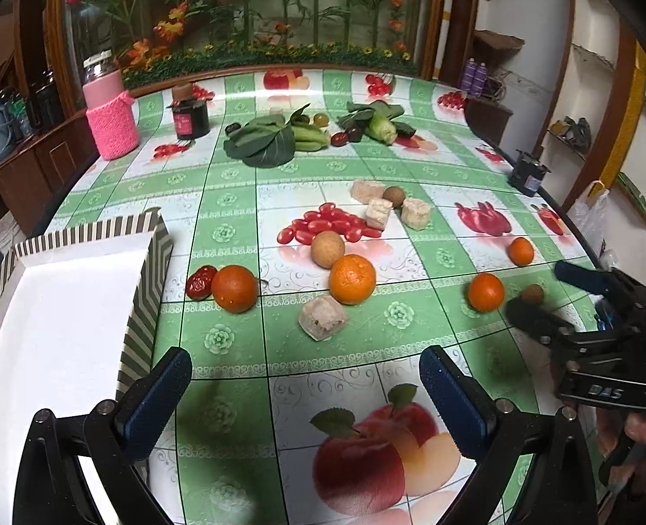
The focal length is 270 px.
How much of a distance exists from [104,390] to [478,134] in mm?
741

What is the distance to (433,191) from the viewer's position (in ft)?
0.997

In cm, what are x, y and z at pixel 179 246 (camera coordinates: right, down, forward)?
(-12.4, -1.4, 21.1)

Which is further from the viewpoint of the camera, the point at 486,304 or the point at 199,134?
the point at 199,134

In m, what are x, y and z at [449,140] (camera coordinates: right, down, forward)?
(0.249, -0.236, 0.447)

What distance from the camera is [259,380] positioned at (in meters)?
0.147

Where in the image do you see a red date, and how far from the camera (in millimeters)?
(201, 282), 173 millimeters

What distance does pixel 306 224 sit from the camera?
241 millimetres

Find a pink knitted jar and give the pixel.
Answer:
(110, 114)

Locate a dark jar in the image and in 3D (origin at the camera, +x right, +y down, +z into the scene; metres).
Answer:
[192,116], at (-0.192, -0.222, 0.330)

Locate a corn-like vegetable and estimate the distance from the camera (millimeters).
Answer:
(380, 127), 363 millimeters

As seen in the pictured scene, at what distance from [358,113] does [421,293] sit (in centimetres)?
30.5

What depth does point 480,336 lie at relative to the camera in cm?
18.0

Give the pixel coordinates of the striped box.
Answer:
[55,311]

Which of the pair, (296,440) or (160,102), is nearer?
(296,440)

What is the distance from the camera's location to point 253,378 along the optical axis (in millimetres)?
148

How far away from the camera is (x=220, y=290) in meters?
0.159

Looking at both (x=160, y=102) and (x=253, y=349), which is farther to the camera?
(x=160, y=102)

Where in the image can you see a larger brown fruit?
(327, 249)

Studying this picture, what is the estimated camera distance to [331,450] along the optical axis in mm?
123

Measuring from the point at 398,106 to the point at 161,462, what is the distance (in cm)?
53.7

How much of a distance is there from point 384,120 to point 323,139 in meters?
0.113

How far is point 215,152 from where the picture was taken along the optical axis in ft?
1.075
